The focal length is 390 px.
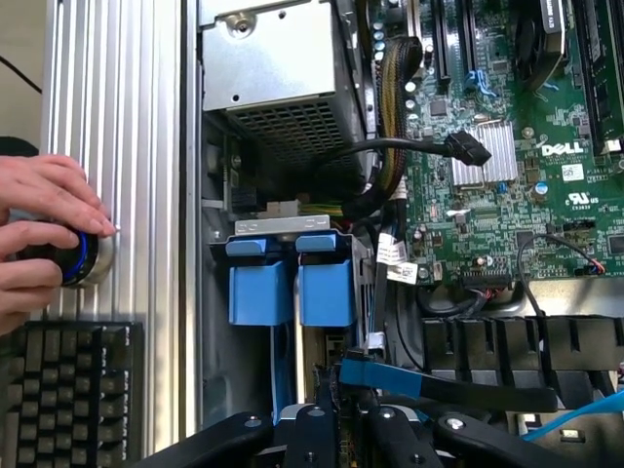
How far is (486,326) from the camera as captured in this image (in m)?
0.208

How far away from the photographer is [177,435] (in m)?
0.342

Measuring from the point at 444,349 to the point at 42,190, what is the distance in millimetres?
336

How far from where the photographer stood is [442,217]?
0.948 feet

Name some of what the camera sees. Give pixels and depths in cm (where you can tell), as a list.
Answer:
- black keyboard (69,390): 32.8 cm
- bright blue flat cable (439,385)

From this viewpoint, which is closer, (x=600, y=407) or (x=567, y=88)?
(x=600, y=407)

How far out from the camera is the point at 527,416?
0.628 ft

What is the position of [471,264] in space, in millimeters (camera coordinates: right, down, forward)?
(117, 19, 280)

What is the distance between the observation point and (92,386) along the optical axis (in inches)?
12.77

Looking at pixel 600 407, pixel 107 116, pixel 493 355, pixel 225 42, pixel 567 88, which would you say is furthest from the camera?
pixel 107 116

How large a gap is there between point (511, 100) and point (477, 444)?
27.7 centimetres

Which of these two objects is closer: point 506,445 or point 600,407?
point 506,445

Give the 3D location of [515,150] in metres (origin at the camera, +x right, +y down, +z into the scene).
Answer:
(0.151, -0.065, 0.282)

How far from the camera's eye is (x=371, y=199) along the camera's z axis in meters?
0.234

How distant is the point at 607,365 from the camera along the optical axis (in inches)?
7.51

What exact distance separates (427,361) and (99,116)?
396mm

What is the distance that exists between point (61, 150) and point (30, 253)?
0.138 m

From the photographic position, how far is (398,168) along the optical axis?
0.228 meters
